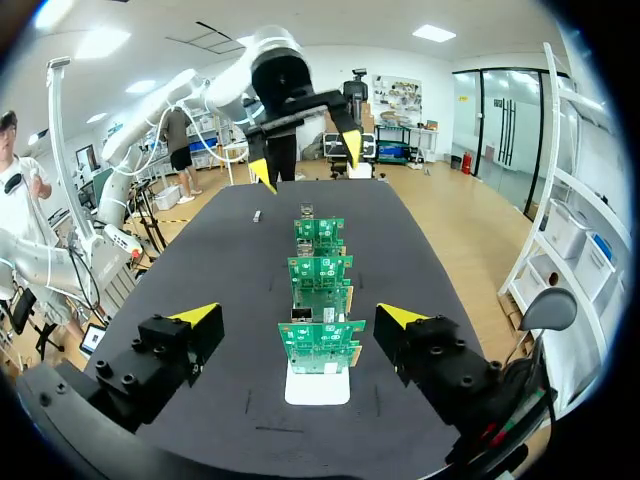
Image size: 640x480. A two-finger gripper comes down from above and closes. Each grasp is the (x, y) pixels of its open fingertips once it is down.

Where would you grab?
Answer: [[278, 334], [367, 337]]

